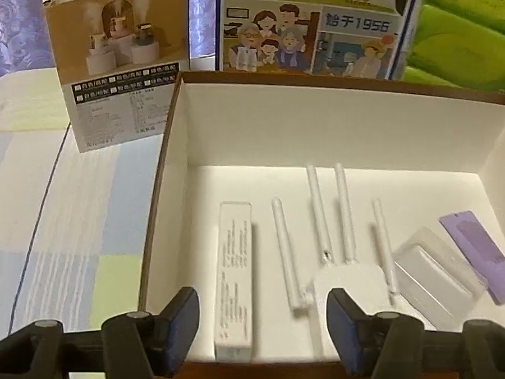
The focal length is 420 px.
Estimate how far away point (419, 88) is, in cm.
36.8
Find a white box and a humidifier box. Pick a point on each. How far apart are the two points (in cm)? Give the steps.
White box: pixel (234, 222), depth ~ 34.4 cm
Humidifier box: pixel (116, 9), depth ~ 32.9 cm
Difference across the image ~ 21.5 cm
Depth difference = 34.4 - 32.9 = 1.5 cm
Distance = sqrt(difference across the image**2 + depth difference**2) = sqrt(21.5**2 + 1.5**2) = 21.6 cm
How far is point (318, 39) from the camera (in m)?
0.47
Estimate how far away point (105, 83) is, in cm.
38.3
